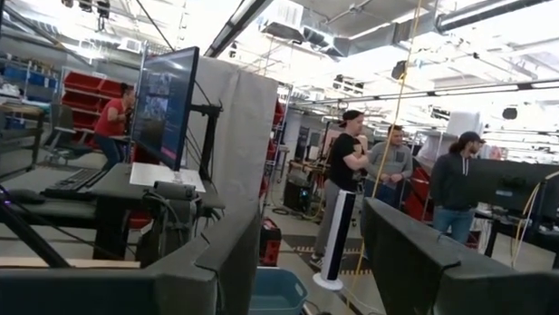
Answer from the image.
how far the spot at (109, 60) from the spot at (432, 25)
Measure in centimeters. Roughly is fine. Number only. 493
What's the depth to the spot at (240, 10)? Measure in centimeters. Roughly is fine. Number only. 273
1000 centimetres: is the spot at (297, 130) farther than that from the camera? No
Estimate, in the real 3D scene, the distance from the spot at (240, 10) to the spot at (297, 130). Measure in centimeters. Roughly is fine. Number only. 308
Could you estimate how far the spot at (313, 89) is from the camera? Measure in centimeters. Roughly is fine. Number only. 535
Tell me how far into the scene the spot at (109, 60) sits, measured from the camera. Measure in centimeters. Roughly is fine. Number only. 499
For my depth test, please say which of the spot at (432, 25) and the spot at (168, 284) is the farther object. spot at (432, 25)
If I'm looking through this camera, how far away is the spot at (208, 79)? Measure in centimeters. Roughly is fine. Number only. 224
